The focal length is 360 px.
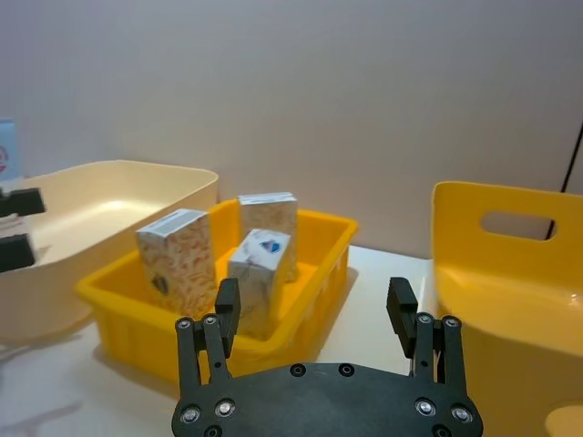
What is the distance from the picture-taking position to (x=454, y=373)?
0.13m

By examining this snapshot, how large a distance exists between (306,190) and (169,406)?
1.108ft

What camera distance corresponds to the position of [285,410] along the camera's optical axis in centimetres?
10.5

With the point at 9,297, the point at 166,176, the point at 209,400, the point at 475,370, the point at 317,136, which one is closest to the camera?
the point at 209,400

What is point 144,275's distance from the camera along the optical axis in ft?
1.11

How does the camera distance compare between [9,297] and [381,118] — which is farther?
[381,118]

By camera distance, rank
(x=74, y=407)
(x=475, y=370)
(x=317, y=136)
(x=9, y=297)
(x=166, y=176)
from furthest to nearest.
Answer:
(x=166, y=176)
(x=317, y=136)
(x=9, y=297)
(x=74, y=407)
(x=475, y=370)

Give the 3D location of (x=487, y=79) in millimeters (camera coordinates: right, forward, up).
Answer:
(217, 395, 155)

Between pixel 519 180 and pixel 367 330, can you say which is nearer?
pixel 367 330

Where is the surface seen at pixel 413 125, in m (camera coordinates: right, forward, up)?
(0.148, 0.440, 0.115)

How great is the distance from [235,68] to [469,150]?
328 mm

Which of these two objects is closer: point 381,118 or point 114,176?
point 381,118

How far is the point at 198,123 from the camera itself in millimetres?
556

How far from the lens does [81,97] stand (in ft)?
2.08

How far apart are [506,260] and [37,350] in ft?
1.65

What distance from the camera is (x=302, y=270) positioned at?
1.458 ft

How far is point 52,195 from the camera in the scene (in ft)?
1.79

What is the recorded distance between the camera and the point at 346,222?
0.42 metres

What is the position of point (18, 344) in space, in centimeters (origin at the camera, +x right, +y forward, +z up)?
(-24.6, 31.8, -11.3)

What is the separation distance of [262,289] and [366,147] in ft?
0.93

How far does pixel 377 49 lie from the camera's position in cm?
42.5

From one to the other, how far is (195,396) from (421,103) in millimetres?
416

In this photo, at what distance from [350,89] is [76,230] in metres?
0.45
